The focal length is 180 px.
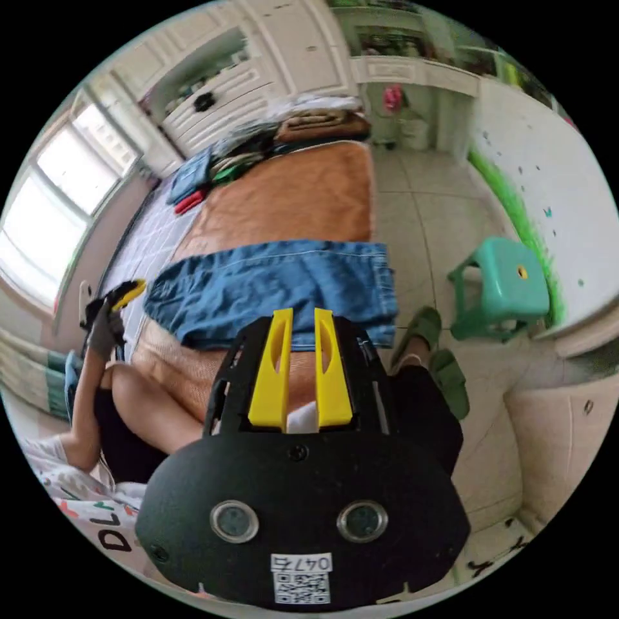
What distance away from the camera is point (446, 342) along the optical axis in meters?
0.670

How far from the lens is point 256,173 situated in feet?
1.938

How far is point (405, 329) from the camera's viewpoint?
2.453ft

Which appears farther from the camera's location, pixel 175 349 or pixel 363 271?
pixel 175 349

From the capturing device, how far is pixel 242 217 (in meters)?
0.489

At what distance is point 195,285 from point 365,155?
66.5cm

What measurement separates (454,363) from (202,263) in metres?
0.948

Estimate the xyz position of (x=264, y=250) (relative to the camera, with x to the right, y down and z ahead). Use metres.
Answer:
(-0.098, -0.133, 0.355)

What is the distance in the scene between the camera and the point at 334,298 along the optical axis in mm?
269

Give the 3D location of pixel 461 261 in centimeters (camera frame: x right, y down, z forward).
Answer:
(80.5, -28.5, 74.6)

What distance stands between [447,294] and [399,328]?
0.313m

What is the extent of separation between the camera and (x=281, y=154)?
59.1 centimetres

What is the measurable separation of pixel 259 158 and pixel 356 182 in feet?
1.756

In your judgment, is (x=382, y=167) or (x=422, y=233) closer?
(x=422, y=233)

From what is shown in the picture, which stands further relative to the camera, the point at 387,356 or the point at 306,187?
the point at 387,356

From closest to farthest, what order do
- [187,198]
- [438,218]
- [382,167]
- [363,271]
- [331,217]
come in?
[363,271], [331,217], [187,198], [438,218], [382,167]

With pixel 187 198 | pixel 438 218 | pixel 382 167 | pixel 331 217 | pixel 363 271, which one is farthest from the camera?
pixel 382 167

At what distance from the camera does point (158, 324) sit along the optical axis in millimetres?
430

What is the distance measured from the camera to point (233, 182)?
2.045ft

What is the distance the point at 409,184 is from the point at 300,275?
1.351 metres

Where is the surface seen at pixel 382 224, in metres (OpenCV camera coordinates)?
(0.419, -0.532, 0.948)

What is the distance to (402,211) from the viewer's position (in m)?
0.952

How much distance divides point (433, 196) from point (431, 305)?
838 millimetres
